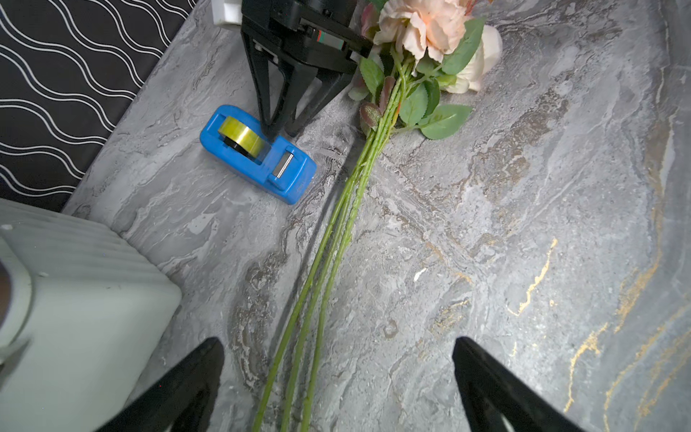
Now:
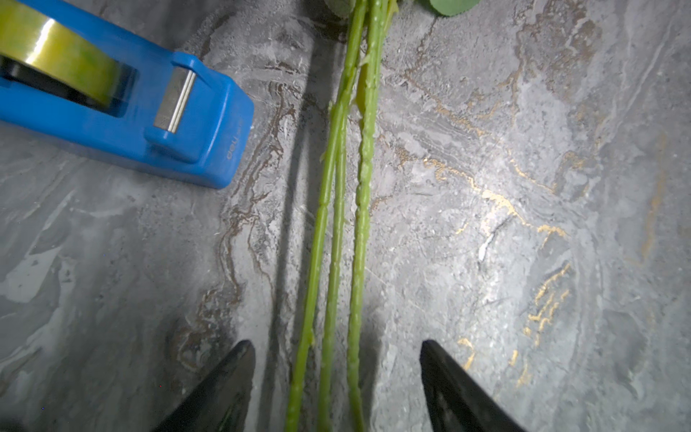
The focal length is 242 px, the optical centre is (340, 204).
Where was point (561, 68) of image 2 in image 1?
[496, 183]
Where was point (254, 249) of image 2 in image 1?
[298, 239]
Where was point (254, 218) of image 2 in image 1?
[302, 223]
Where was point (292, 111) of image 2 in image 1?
[334, 174]
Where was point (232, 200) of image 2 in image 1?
[294, 212]
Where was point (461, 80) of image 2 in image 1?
[431, 177]
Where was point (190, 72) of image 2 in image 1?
[291, 155]
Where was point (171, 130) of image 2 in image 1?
[278, 176]
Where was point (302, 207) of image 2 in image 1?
[326, 225]
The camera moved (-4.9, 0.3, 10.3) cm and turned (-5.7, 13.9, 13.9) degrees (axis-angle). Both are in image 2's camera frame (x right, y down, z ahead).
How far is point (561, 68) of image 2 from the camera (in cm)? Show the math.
In image 1: (496, 183)
Lens distortion: small, but non-square pixels can throw off triangulation
Estimated depth ≈ 12.9 cm
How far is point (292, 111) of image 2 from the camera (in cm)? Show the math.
In image 1: (334, 174)
Lens distortion: small
Corrected for the turn = (334, 174) rotated by (5.7, -13.9, -13.9) degrees = (263, 157)
Disparity in y = 157 - 111 = 46 px
Pixels from centre = 157 - 204 = -47 px
Depth = (focal length * move down - pixels from centre * move ahead) / disparity = (242 * 0.3 - (-47) * 10.3) / 46 = (72.6 - (-484.1)) / 46 = 556.7 / 46 = 12.1 cm
